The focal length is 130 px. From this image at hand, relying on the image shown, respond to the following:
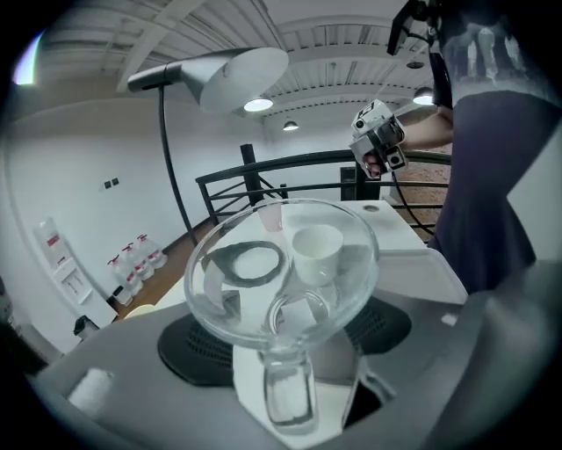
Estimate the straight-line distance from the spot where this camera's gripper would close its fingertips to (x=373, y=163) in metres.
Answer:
0.244

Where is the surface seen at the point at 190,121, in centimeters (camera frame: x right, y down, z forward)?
(-175.2, -188.5, 181.2)

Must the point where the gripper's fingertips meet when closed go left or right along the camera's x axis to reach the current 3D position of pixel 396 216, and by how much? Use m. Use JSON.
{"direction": "right", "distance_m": 0.387}

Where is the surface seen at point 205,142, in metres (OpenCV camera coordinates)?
(-1.600, -1.618, 2.224)

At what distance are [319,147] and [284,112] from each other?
1.824 m

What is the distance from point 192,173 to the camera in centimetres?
208.6

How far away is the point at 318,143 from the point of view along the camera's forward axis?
163.92 inches

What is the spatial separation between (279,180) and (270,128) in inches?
79.04

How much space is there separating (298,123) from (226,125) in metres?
2.587

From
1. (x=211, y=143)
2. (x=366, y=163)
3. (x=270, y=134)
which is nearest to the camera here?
(x=366, y=163)

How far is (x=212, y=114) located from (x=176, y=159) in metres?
1.395

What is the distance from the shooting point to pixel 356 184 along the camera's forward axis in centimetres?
84.1

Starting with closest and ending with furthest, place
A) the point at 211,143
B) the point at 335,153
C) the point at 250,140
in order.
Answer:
the point at 335,153, the point at 211,143, the point at 250,140

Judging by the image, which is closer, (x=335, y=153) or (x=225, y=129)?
(x=335, y=153)

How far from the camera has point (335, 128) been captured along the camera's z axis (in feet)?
12.445

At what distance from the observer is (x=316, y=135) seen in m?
4.067

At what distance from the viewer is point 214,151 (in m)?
2.490

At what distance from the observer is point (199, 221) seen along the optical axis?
231.8 centimetres

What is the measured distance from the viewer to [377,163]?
0.206 metres

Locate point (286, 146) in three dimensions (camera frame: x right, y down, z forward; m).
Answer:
(0.096, -2.800, 4.486)

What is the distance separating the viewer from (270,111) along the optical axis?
148.94 inches

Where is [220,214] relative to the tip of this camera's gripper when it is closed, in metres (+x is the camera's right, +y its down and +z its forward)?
(-0.647, -0.140, 1.159)

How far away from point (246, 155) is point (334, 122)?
3757 mm

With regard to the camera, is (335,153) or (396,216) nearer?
(396,216)

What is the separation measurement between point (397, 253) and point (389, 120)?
267 millimetres

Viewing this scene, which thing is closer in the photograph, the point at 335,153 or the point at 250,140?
the point at 335,153
